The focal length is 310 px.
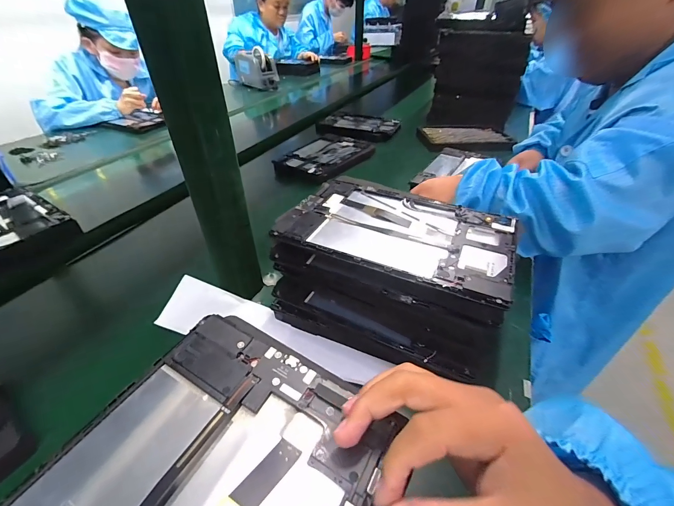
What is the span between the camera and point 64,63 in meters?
1.07

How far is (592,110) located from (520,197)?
0.26m

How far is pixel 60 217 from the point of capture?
1.908 feet

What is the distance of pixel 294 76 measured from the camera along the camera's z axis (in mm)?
1754

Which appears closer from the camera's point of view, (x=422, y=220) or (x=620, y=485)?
(x=620, y=485)

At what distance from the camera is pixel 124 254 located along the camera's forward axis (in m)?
0.54

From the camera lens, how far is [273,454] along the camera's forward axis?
0.16 m

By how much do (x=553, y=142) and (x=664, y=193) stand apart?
0.33 m

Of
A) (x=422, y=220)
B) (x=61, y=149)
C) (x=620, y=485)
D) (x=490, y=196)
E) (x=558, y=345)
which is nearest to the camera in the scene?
(x=620, y=485)

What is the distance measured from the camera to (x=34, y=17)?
3.799ft

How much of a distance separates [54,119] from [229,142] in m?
1.11

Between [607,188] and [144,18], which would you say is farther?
[607,188]

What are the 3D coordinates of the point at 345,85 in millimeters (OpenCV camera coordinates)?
(69, -1321, 2465)

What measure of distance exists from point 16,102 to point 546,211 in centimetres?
174.6

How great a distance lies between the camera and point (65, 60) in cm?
107.8

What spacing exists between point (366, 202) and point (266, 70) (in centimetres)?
132.1

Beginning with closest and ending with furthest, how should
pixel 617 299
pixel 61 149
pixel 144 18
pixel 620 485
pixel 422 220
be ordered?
1. pixel 620 485
2. pixel 144 18
3. pixel 422 220
4. pixel 617 299
5. pixel 61 149

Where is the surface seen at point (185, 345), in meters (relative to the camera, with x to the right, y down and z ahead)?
(-0.101, 0.061, 0.208)

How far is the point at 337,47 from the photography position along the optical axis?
91.09 inches

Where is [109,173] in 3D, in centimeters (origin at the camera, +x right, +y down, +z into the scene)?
(-55.6, -19.3, 76.1)

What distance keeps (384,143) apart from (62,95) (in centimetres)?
109.2

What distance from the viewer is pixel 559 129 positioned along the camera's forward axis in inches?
25.95

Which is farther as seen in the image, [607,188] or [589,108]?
[589,108]
